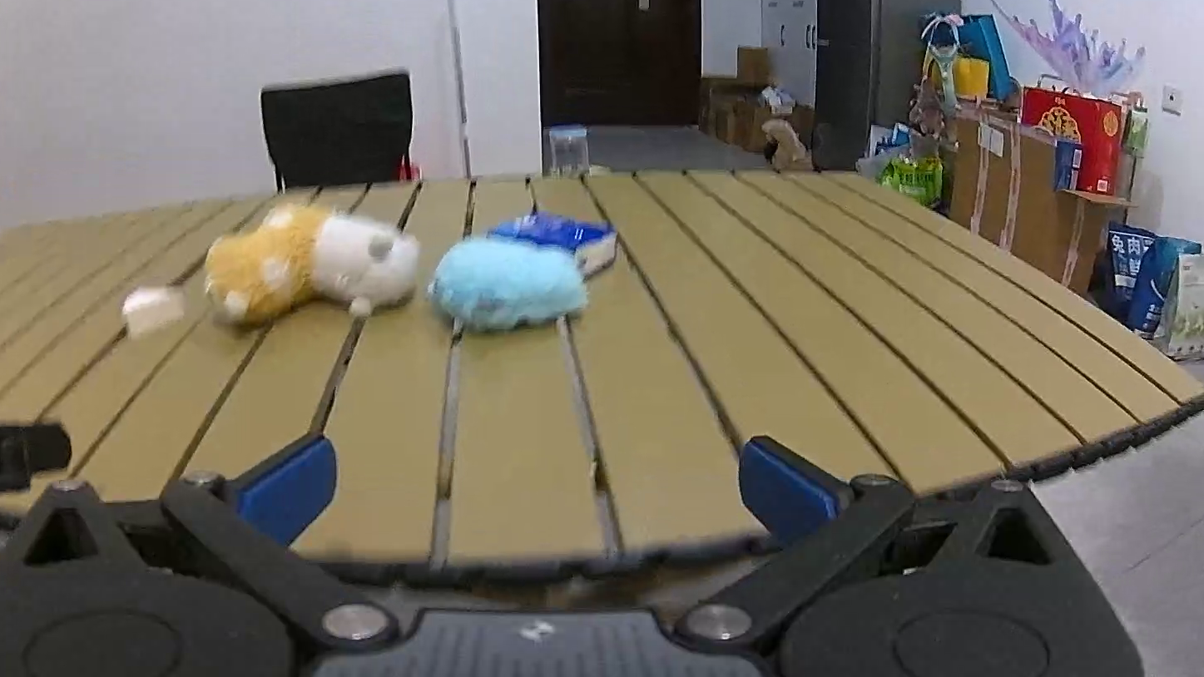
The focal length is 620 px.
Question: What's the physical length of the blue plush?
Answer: 3.4 inches

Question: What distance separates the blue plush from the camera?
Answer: 12.9 inches

